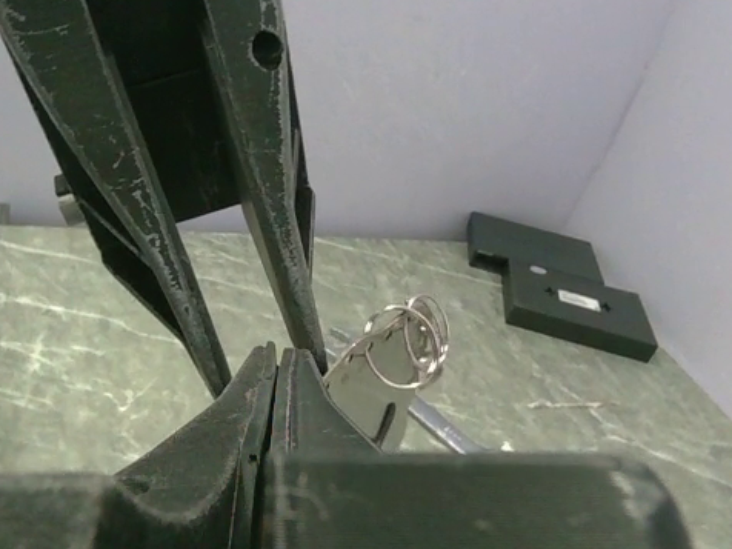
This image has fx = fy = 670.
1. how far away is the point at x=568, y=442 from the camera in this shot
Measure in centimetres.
Looks like 61.1 centimetres.
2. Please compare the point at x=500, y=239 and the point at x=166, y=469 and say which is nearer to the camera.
The point at x=166, y=469, by the look of it.
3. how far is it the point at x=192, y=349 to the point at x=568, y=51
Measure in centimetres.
It's about 73.7 centimetres.
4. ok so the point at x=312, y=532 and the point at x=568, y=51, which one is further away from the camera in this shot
The point at x=568, y=51 sits farther back.
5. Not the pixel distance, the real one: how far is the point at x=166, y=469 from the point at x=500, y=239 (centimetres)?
Estimated: 78.6 centimetres.
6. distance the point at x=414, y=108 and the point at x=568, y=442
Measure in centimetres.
Roughly 39.1 centimetres in a straight line.
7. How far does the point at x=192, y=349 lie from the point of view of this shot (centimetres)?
Around 15.6 centimetres.
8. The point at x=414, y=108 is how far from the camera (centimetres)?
76.4 centimetres from the camera.
